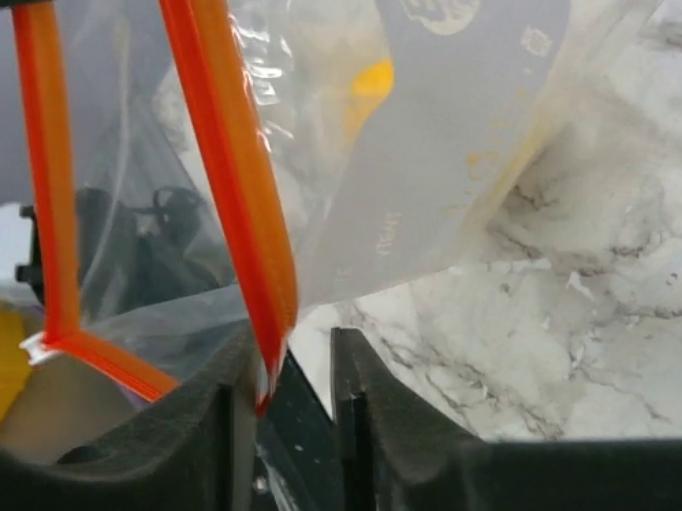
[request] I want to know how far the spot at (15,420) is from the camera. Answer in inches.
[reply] approx. 28.7 in
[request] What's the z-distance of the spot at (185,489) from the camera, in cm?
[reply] approx. 7.0 cm
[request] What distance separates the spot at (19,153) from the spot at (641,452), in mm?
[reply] approx. 749 mm
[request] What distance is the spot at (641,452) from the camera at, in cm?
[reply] approx. 3.4 cm
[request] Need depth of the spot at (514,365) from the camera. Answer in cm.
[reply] approx. 32.1 cm
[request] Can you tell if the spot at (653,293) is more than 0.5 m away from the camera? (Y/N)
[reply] N
